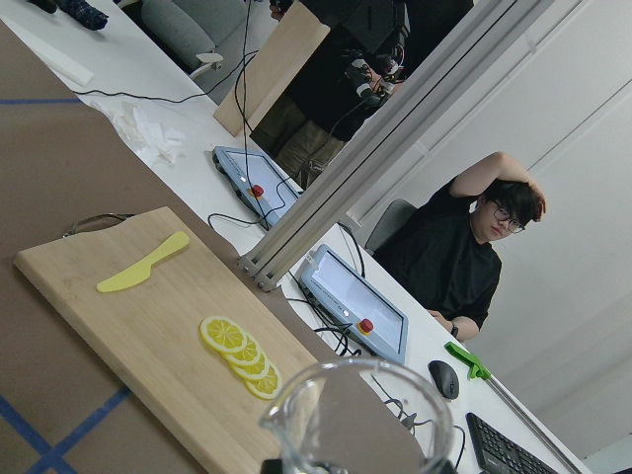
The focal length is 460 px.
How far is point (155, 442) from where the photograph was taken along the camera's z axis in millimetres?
423

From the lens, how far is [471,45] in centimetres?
52.8

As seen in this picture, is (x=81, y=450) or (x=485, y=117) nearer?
(x=81, y=450)

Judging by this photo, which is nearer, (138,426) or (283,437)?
(283,437)

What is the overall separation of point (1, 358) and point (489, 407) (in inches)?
45.33

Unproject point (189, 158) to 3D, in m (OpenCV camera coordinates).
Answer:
(-0.296, -0.178, 1.058)

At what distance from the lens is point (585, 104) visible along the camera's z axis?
7.122ft

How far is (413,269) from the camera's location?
1.683 meters

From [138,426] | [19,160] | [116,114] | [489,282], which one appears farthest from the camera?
[489,282]

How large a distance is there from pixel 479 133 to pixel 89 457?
91.65 inches

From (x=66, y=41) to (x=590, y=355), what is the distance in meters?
2.608

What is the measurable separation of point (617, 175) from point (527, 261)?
596 mm

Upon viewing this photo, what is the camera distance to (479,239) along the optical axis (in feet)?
5.750

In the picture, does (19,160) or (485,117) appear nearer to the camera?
(19,160)

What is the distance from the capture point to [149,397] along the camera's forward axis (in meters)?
0.436

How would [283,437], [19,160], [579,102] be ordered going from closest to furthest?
[283,437], [19,160], [579,102]

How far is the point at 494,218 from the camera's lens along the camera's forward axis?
5.555ft

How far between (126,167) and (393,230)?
1274 millimetres

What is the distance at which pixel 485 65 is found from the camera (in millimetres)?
531

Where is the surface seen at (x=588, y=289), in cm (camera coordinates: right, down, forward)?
(143.3, 28.8, 241.2)

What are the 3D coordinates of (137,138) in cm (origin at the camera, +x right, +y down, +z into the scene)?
(-34.5, -18.6, 88.0)

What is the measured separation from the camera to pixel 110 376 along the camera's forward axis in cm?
43.8

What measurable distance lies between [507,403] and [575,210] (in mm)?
1412
